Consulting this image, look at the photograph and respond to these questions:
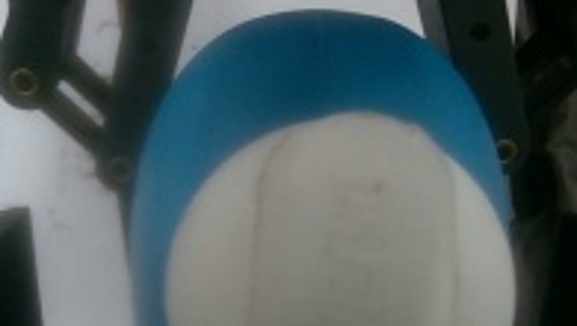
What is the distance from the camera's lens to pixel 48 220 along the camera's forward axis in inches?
14.77

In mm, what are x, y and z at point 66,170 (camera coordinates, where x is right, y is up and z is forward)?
(-134, -4, 378)

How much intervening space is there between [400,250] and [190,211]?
18 millimetres

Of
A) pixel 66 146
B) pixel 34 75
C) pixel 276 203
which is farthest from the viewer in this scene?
pixel 66 146

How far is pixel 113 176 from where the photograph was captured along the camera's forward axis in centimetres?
9.6

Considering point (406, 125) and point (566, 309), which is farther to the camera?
point (566, 309)

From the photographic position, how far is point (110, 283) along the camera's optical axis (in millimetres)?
374

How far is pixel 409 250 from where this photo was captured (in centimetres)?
5.2

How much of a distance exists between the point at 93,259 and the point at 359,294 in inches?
13.71

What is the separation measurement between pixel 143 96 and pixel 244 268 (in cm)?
4.7

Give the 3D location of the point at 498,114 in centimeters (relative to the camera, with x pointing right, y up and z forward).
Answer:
(3.0, 0.7, 9.8)

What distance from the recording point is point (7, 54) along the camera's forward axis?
0.087 metres

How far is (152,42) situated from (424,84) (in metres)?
0.038

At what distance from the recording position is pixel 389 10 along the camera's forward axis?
0.399m

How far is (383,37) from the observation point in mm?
83

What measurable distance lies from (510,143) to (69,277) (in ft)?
1.069

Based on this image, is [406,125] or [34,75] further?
[34,75]

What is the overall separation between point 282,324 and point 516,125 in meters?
0.060

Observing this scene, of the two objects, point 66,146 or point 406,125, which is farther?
point 66,146

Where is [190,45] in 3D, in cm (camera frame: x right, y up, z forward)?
(-5.9, 6.9, 38.9)

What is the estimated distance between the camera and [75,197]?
14.85 inches

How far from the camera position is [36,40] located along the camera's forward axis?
8.7 centimetres

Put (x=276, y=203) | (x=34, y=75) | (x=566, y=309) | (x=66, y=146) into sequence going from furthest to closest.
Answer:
1. (x=66, y=146)
2. (x=566, y=309)
3. (x=34, y=75)
4. (x=276, y=203)
